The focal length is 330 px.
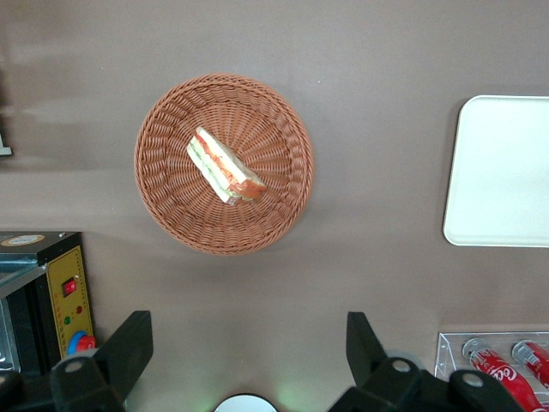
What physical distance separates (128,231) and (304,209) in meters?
0.333

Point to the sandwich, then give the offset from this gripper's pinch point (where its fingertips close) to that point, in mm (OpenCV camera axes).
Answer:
[226,166], offset (-62, -116, 326)

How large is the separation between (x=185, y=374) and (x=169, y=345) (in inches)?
2.97

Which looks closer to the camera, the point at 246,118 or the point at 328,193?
the point at 246,118

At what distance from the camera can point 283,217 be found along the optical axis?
22.28 inches

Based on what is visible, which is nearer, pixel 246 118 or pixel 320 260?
pixel 246 118

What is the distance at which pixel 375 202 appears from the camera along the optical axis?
60.6cm

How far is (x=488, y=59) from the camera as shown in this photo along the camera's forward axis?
21.59 inches

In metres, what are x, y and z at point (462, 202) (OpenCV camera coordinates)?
(0.337, -0.015, 0.600)

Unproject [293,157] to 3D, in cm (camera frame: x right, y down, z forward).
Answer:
(2.9, -9.0, 56.3)

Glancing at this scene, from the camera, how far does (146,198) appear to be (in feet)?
1.817

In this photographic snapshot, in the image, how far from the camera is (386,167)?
0.591m

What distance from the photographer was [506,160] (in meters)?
0.582

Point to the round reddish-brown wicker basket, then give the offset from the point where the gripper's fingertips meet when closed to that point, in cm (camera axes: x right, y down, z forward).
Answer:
(280, 128), offset (1.8, -19.1, 39.7)

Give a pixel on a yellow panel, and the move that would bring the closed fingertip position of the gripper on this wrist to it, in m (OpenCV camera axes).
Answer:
(65,292), offset (-0.353, 0.089, 0.407)

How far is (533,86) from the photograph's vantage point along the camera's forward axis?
21.92 inches

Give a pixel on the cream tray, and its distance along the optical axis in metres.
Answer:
[506, 172], 0.587 metres

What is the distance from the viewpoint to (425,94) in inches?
22.12

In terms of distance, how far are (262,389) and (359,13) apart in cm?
73.5

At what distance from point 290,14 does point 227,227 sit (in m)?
0.371

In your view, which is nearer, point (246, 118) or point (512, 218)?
point (246, 118)
